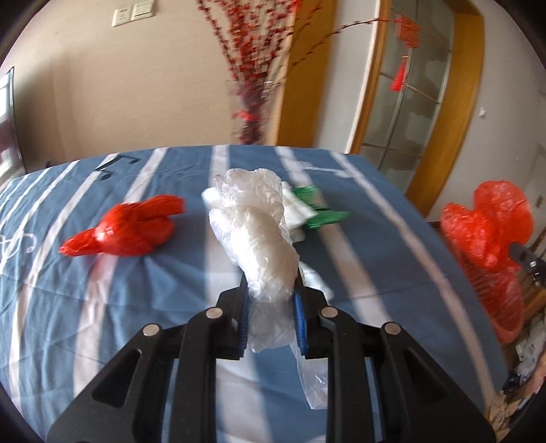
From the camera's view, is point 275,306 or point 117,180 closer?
point 275,306

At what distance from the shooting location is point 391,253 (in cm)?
23.2

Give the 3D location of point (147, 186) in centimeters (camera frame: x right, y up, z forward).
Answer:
(-18.9, 5.5, 27.7)

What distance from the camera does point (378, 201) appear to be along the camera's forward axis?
0.32m

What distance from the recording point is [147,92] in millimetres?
569

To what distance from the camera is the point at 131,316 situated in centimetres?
13.6

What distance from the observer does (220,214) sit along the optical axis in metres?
0.12

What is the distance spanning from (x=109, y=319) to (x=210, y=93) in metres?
0.77

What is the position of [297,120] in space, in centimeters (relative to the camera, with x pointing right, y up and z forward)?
(10.2, 40.7, 76.1)

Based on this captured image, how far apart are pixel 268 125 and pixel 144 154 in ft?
1.00

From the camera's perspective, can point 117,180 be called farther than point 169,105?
No

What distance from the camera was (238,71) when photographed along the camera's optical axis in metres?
0.36

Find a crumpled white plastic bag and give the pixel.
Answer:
(254, 231)

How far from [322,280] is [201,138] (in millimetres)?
760

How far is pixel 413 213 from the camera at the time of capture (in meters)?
0.32

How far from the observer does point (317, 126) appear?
810 millimetres

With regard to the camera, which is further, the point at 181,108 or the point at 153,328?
the point at 181,108

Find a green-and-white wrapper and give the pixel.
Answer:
(316, 208)

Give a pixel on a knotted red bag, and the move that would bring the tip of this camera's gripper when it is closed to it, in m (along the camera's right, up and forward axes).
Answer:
[126,229], offset (-0.131, 0.028, 0.027)

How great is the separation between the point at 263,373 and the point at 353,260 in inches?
5.99

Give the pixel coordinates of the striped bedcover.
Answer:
(68, 300)
